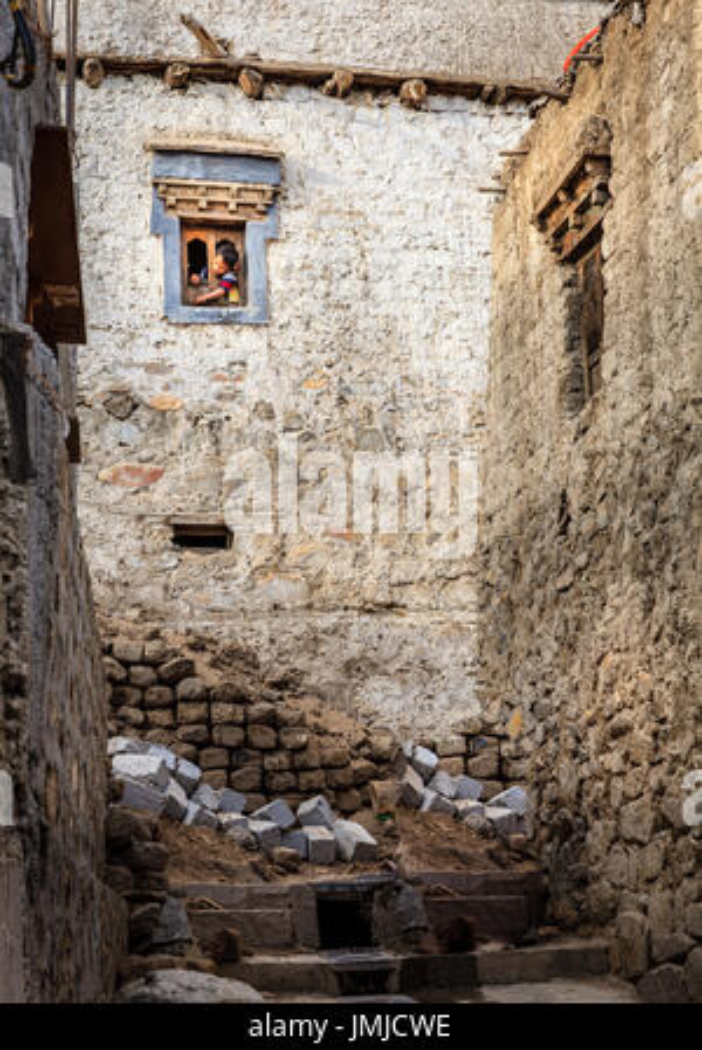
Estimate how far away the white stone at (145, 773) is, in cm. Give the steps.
Edge pixels: (111, 763), (171, 777)
Real span ≈ 34.2 cm
Span in the image = √((171 - 111)² + (777 - 763)²) = 62 px
Focal length ≈ 1410 px
Distance from the camera = focal length · real span / span in the image = 1410 · 34.2 / 62 = 777.8 cm
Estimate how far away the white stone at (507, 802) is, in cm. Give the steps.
Edge pixels: (488, 802), (528, 802)
Real span ≈ 24.8 cm
Span in the image = 528 - 488 = 40 px
Distance from the camera = focal length · real span / span in the image = 1410 · 24.8 / 40 = 874.2 cm
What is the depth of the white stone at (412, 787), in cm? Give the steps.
Edge pixels: (409, 765), (413, 808)
Real span ≈ 26.7 cm
Span in the image = √((413 - 409)² + (808 - 765)²) = 43 px
Distance from the camera = focal length · real span / span in the image = 1410 · 26.7 / 43 = 875.5 cm
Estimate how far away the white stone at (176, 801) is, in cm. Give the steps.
Edge pixels: (171, 778), (182, 820)
Real span ≈ 24.2 cm
Span in the image = √((182 - 171)² + (820 - 778)²) = 43 px
Distance from the camera = focal length · real span / span in the image = 1410 · 24.2 / 43 = 793.5 cm
